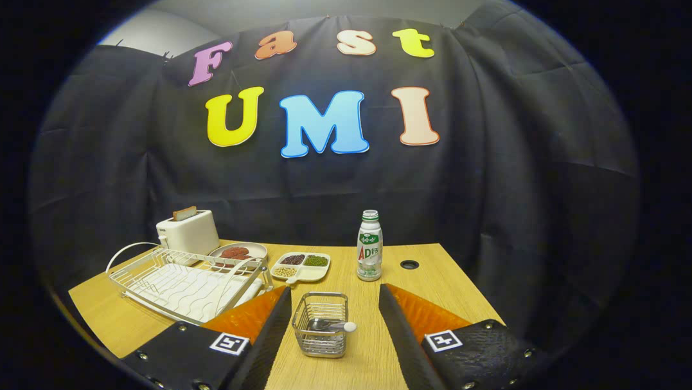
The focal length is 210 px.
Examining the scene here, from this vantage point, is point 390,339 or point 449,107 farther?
point 449,107

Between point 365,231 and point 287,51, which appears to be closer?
point 365,231

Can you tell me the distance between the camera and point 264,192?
820 mm

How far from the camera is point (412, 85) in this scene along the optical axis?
748 millimetres

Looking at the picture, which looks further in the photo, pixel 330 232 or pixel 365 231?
pixel 330 232

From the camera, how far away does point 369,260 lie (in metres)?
0.476

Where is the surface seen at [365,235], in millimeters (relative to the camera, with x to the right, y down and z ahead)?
(46, 105, 474)

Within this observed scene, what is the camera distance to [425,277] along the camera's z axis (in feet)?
1.572

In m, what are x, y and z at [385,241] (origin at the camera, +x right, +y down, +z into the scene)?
(0.161, 0.216, 0.829)

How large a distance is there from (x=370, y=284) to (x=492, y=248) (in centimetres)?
56.6

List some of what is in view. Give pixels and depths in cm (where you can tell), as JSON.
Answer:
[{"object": "white wire dish rack", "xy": [191, 282]}, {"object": "light wooden table", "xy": [435, 268], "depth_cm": 52.3}, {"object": "small silver wire basket", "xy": [320, 324]}]

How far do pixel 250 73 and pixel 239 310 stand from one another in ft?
3.440

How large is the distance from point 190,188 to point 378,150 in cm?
87.1

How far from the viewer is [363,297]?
41.4 centimetres

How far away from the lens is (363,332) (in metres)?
0.296

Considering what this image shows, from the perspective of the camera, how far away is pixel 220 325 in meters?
0.071

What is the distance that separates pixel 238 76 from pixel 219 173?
545 millimetres

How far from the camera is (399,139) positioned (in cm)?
78.0
